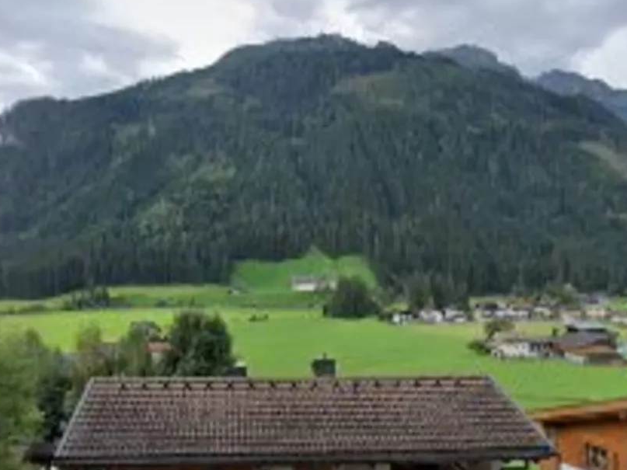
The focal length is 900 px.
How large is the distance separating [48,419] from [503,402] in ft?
76.9

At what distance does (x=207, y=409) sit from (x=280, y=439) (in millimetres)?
2197

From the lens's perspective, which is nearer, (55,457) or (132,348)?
(55,457)

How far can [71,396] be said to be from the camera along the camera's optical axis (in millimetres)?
43447

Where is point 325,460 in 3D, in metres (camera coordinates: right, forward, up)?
(0.26, 19.38, -4.90)

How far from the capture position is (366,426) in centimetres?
2074

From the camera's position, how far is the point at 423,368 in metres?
71.5

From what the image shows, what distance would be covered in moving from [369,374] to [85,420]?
47.9 m

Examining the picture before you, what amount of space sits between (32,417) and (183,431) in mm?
6366

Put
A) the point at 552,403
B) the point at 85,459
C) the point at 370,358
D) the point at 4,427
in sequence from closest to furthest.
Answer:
1. the point at 85,459
2. the point at 4,427
3. the point at 552,403
4. the point at 370,358

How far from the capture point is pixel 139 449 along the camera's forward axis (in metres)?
19.2

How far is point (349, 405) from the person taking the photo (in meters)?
21.5

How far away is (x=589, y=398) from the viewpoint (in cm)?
5812

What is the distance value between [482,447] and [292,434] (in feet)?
13.9

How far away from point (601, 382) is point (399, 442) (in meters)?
51.7

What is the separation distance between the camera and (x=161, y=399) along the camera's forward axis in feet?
70.1

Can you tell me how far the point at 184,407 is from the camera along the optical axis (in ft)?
69.2

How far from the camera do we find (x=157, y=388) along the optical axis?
2189cm

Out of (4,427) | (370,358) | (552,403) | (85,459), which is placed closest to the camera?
(85,459)

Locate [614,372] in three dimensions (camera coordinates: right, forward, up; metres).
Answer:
(24.90, 75.58, -11.46)

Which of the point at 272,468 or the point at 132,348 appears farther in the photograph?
the point at 132,348

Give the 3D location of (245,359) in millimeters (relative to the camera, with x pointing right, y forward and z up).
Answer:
(-5687, 73890, -10329)

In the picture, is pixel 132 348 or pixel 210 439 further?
pixel 132 348
